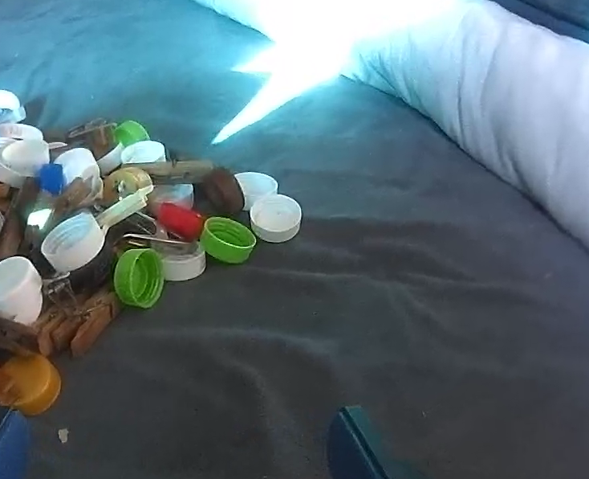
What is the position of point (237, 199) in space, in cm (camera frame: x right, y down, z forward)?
(-3.2, -2.3, 28.2)

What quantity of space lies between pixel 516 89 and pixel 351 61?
186 mm

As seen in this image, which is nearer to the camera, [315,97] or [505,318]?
[505,318]

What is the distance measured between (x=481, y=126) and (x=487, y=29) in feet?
0.26

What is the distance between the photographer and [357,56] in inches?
17.60

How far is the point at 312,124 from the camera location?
39.2cm

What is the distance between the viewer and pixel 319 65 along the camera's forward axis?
19.07 inches

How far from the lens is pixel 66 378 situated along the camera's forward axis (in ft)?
0.66

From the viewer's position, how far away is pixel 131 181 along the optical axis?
0.890ft

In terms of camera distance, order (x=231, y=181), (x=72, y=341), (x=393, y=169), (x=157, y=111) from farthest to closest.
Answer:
(x=157, y=111), (x=393, y=169), (x=231, y=181), (x=72, y=341)

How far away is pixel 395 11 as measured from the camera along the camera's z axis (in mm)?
394

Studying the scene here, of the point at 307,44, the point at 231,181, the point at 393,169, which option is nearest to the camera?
the point at 231,181

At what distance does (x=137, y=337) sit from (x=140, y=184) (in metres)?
0.10

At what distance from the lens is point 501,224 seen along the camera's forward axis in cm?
30.7

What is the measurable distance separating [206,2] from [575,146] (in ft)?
1.66

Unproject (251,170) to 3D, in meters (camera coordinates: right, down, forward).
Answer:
(-0.029, -0.047, 0.338)

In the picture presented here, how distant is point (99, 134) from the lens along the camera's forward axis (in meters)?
0.31

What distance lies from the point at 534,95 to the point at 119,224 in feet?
0.93

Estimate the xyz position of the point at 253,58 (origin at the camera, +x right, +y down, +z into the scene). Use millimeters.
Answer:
(-35, -189, 493)

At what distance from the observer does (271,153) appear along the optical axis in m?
0.36

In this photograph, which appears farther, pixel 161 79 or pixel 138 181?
pixel 161 79

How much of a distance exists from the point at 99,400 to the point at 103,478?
1.48 inches

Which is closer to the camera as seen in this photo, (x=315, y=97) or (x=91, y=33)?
(x=315, y=97)
